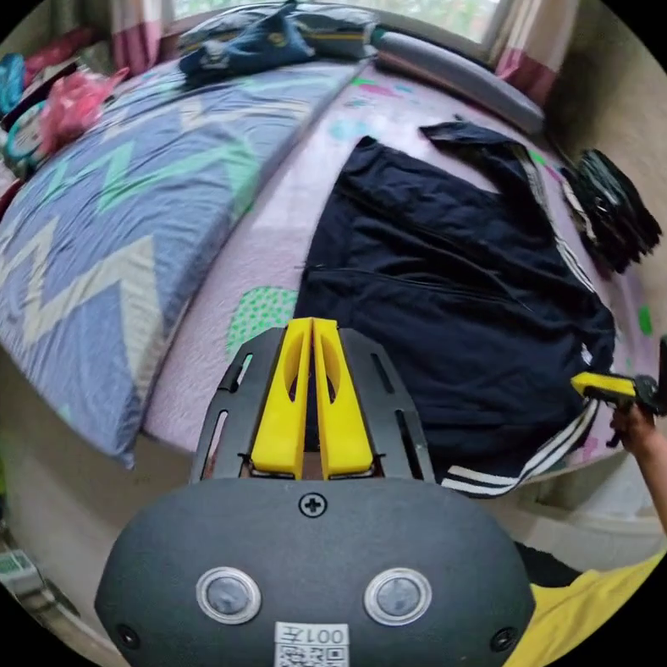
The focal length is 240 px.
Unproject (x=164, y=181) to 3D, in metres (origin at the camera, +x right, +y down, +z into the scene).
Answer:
(-0.312, -0.279, 0.317)

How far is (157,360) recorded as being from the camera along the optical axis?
0.264 m

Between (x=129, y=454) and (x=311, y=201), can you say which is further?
(x=311, y=201)

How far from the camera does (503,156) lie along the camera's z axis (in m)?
0.499

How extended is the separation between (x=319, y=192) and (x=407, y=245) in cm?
20.4

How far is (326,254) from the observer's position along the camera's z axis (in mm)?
371

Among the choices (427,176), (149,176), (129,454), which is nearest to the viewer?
(129,454)

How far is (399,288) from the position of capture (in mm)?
358

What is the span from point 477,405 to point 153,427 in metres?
0.476

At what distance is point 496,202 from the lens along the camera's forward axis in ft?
1.546

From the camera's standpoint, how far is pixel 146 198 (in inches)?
11.87

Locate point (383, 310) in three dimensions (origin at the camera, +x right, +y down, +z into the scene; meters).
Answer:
(0.074, -0.034, 0.343)

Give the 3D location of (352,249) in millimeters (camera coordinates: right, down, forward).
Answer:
(32, -140, 381)

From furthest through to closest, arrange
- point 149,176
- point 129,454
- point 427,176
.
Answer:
point 427,176 > point 149,176 > point 129,454

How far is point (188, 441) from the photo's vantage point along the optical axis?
0.269m

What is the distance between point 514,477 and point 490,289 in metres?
0.334

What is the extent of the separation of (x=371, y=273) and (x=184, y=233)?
29.5 centimetres

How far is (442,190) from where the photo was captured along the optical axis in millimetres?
442

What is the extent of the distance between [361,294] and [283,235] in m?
0.171

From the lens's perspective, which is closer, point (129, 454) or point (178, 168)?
point (129, 454)

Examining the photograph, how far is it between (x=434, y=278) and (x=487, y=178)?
1.591 ft

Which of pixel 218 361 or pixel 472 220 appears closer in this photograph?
pixel 218 361

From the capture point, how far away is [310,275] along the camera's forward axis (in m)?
0.356
